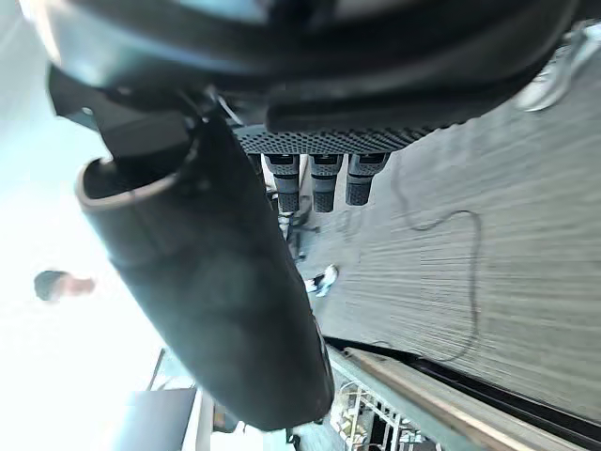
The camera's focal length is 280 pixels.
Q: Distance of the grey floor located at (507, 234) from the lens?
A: 30.5 inches
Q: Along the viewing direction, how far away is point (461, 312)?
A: 33.1 inches
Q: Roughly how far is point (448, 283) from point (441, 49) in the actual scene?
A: 39.2 inches
